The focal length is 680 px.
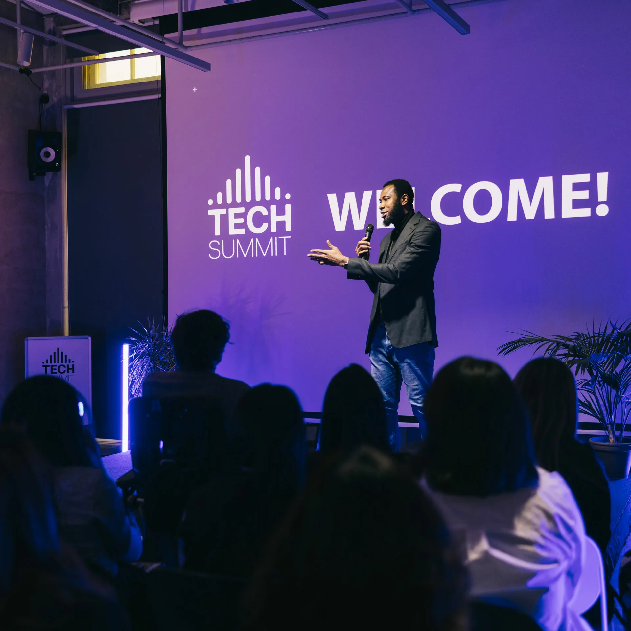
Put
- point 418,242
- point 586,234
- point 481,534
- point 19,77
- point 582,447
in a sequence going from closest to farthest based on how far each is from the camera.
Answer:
1. point 481,534
2. point 582,447
3. point 418,242
4. point 586,234
5. point 19,77

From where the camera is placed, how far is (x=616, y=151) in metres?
4.70

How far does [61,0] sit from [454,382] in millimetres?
5588

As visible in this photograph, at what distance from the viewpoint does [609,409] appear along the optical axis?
4.33m

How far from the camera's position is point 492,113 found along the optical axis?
507cm

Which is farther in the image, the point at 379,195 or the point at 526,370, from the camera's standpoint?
the point at 379,195

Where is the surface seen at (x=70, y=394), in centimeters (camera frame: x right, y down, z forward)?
(-64, 21, 178)

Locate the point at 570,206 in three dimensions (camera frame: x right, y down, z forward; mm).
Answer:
(1806, -771, 4832)

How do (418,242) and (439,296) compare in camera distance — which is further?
(439,296)

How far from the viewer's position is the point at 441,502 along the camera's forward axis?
1.26 metres

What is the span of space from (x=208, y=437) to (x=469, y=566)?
4.39ft

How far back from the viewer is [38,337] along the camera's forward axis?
6340 mm

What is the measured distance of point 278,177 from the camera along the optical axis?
579 centimetres

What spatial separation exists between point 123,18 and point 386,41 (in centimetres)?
276

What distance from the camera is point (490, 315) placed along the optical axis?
5117mm

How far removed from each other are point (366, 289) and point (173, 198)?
201 cm

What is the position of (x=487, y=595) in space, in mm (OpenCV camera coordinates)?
(302, 493, 1196)

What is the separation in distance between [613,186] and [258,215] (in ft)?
9.25

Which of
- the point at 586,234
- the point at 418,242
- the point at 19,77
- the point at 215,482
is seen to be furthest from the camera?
the point at 19,77

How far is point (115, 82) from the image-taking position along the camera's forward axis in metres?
6.62

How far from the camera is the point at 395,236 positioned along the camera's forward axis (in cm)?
423

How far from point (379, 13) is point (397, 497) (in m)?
5.46

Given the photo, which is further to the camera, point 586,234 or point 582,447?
point 586,234
